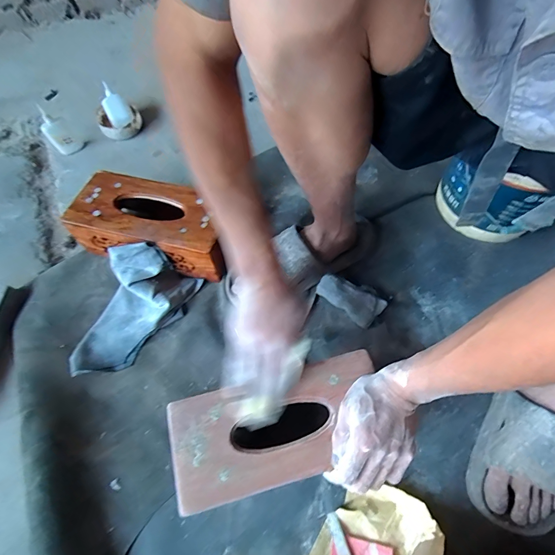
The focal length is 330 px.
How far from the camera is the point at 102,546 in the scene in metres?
0.42

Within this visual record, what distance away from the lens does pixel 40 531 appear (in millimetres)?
409

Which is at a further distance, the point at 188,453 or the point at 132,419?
the point at 132,419

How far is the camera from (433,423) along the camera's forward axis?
0.47m

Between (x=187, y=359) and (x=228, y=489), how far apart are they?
0.21m

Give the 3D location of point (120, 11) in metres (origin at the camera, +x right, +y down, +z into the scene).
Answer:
(-0.424, -0.718, 0.918)

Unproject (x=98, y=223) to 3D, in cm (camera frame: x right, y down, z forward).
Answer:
(-28.4, -8.5, 53.3)

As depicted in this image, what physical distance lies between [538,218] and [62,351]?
0.68 meters

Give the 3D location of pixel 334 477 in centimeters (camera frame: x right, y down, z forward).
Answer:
(6.5, 23.0, 37.3)

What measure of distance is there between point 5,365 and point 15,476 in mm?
175

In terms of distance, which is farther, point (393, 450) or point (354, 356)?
point (354, 356)

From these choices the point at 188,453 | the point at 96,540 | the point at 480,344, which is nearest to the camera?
the point at 480,344

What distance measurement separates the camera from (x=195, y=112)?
0.984 ft

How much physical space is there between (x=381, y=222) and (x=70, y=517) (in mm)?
644

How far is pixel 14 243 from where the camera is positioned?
66.3 cm

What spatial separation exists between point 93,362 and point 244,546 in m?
0.34

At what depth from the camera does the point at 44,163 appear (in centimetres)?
78.4

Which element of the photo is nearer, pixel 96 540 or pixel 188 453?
pixel 188 453

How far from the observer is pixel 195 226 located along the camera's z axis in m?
0.53

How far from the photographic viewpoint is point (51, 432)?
1.540ft

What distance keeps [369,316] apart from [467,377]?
250mm

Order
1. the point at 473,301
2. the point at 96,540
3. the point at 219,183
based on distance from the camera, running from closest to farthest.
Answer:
the point at 219,183 < the point at 96,540 < the point at 473,301

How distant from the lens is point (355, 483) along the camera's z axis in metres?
0.35
